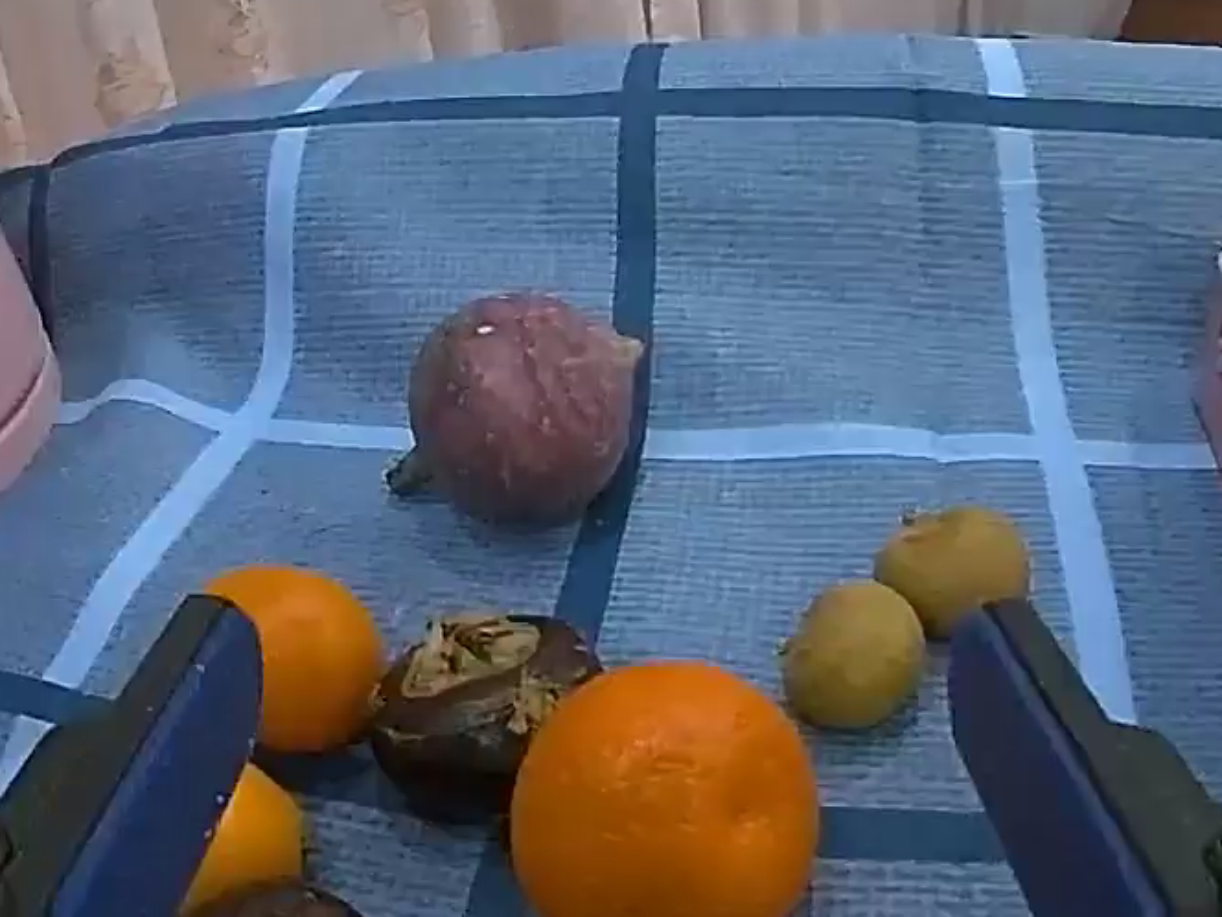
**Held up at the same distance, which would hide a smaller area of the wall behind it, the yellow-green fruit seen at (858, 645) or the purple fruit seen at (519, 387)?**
the yellow-green fruit

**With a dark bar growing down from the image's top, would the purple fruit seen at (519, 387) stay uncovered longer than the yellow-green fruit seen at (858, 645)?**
no

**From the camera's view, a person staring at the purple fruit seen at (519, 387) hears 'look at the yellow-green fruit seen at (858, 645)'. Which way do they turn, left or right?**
right

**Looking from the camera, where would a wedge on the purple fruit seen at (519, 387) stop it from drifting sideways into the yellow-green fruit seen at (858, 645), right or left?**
right

